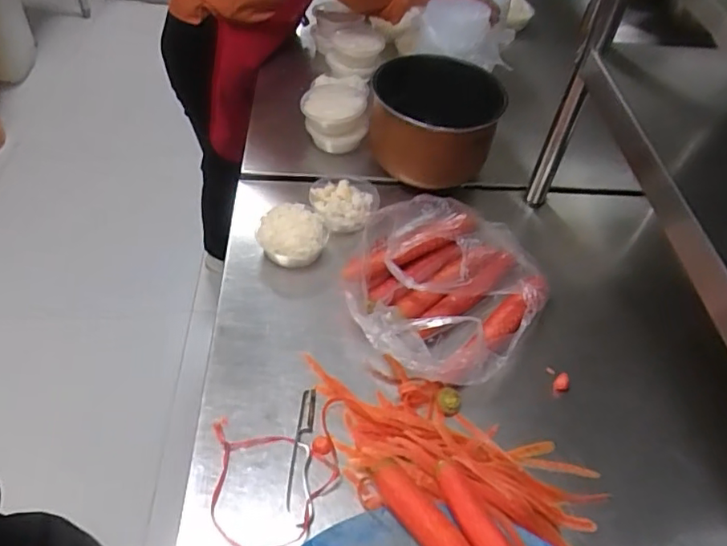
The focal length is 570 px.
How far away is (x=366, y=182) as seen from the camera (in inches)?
39.43

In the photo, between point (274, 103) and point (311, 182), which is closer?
point (311, 182)

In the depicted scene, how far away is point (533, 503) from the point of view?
2.089 feet

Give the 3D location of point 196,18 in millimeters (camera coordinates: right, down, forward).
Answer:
(-334, -507, 1140)

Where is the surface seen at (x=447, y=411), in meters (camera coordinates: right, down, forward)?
(0.106, 0.175, 0.723)

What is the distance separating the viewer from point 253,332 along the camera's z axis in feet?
2.58

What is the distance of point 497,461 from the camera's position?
663 mm

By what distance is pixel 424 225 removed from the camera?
81.2 cm

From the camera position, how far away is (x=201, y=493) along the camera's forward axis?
0.65m

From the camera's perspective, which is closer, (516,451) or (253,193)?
(516,451)

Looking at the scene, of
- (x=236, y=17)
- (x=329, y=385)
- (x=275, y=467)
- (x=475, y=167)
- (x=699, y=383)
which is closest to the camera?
(x=275, y=467)

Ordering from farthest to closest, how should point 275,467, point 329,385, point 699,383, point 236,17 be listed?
point 236,17 > point 699,383 > point 329,385 > point 275,467

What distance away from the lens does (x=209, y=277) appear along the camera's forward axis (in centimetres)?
192.2

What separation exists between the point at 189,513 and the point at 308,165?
2.209ft

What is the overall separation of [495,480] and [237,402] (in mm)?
322

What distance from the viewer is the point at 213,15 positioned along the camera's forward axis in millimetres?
1126

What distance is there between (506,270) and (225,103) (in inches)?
31.60

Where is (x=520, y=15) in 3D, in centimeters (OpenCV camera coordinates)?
(37.6, -61.7, 137.1)

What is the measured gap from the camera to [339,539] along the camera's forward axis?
1.798 feet

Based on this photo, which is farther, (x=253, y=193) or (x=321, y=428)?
(x=253, y=193)

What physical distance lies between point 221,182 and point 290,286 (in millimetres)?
753

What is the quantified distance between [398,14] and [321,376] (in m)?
0.77

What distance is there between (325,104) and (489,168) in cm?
56.5
